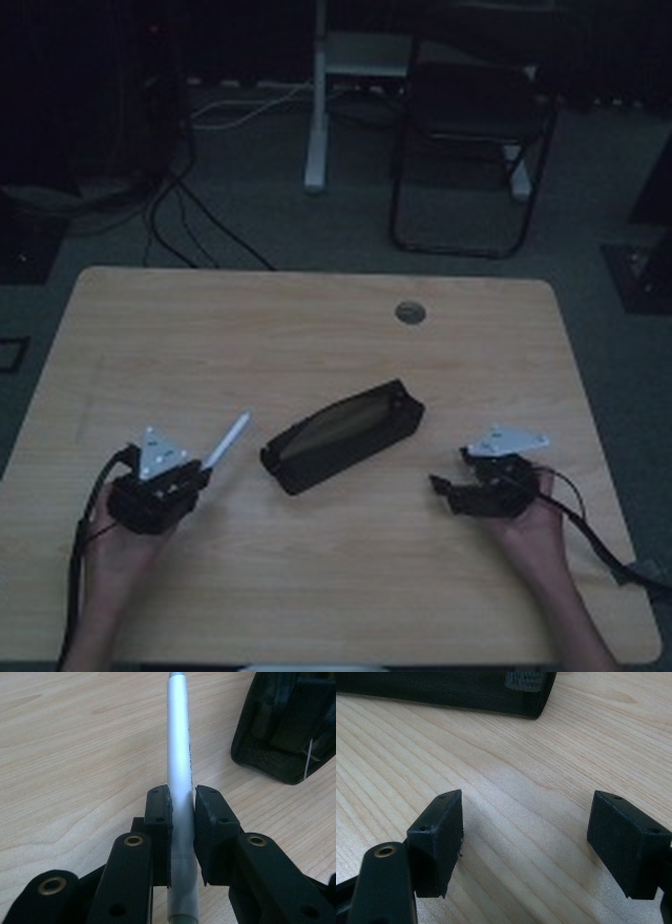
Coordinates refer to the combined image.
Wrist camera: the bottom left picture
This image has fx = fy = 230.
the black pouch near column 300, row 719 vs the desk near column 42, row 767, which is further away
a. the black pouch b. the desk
b. the desk
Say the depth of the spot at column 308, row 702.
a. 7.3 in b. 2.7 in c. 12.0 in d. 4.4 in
d. 4.4 in
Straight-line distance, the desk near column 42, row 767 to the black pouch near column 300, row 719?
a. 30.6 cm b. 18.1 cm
b. 18.1 cm
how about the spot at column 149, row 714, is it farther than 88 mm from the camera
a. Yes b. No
a. Yes
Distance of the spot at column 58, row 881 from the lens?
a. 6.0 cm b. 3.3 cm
a. 6.0 cm
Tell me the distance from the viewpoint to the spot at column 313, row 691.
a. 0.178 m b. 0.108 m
b. 0.108 m
